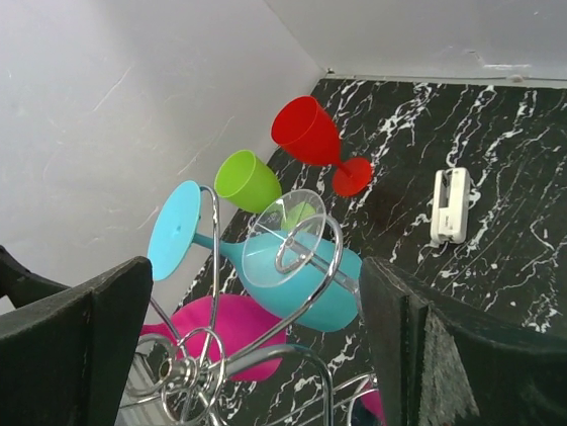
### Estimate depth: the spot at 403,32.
0.644 metres

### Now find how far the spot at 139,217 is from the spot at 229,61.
0.343 metres

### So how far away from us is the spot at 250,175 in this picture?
0.570 metres

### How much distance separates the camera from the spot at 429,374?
0.086 metres

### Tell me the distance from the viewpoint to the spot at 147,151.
0.718 metres

